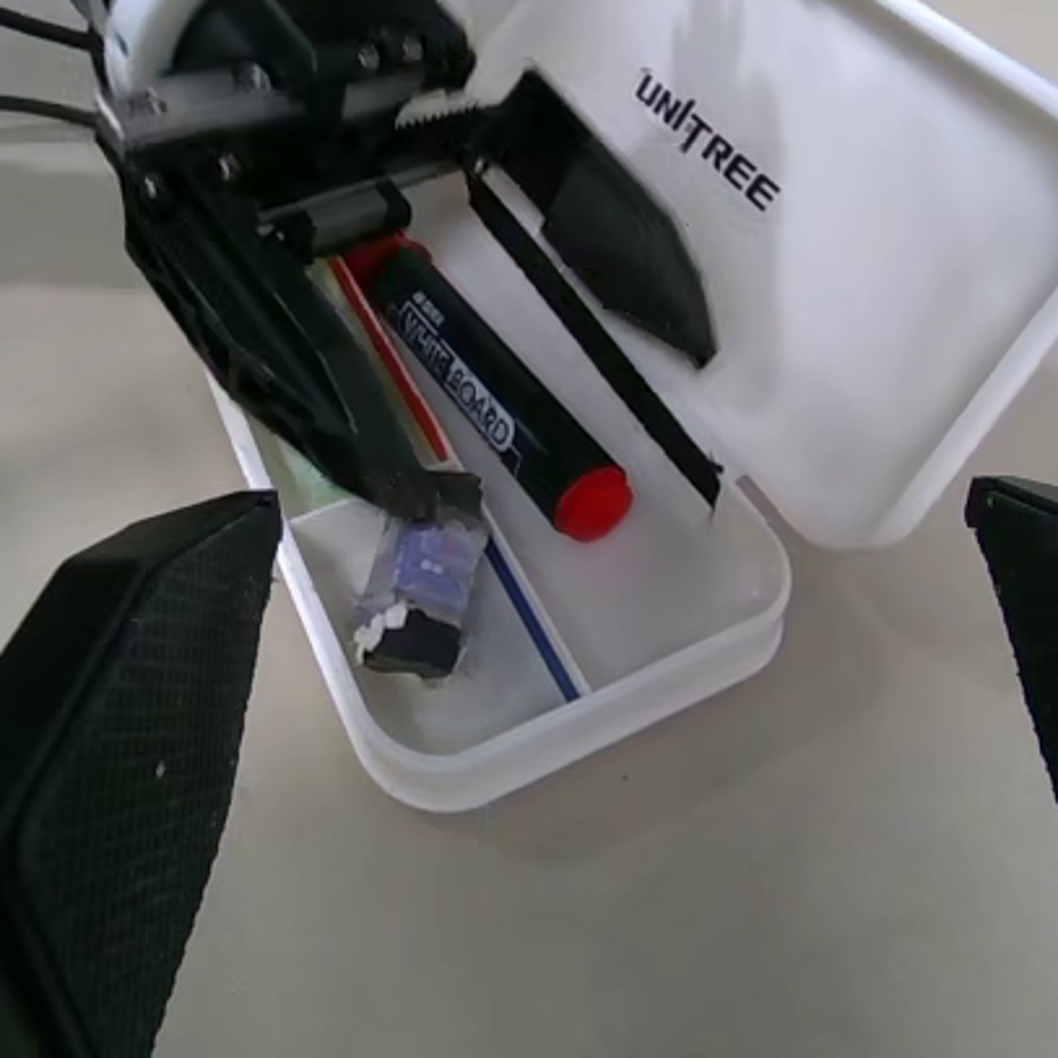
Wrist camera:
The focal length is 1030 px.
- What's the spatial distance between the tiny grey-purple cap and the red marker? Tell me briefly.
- Around 5cm, point to point.
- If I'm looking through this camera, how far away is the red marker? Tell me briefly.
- Approximately 22cm.
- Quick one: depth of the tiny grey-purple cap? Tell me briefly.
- That's 18cm.
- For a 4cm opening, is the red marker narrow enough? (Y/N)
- Y.
